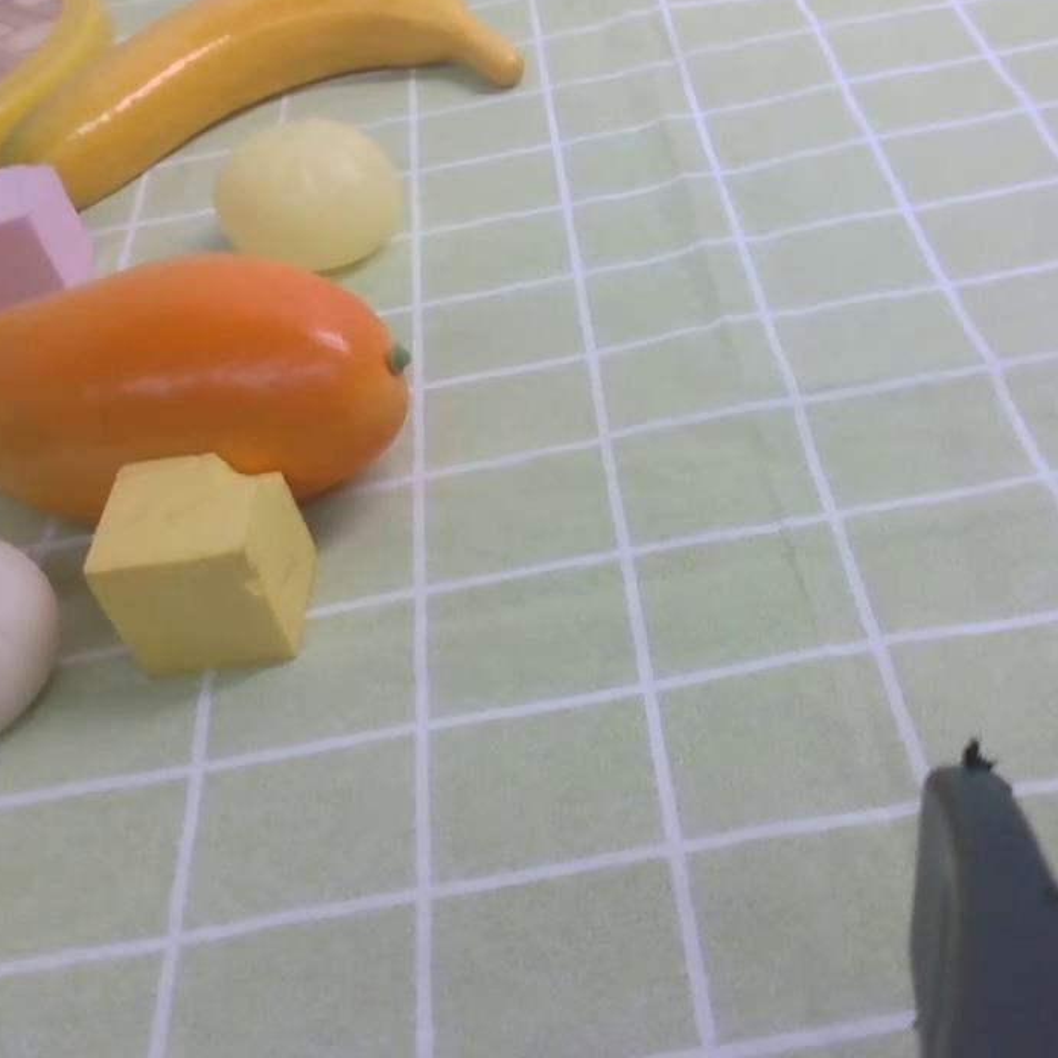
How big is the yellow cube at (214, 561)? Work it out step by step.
Actual span ≈ 5.3 cm
Edge pixels: (86, 577), (314, 549)
Span in the image = sqrt((314 - 86)^2 + (577 - 549)^2) = 230 px
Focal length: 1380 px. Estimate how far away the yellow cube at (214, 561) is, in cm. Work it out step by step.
Distance from the camera = focal length * actual span / span in the image = 1380 * 5.3 / 230 = 31.8 cm
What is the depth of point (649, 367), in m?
0.373
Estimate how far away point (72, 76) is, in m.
0.490
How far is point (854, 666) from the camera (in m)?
0.291
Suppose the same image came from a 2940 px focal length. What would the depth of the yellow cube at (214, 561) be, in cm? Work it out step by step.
Distance from the camera = focal length * actual span / span in the image = 2940 * 5.3 / 230 = 67.7 cm
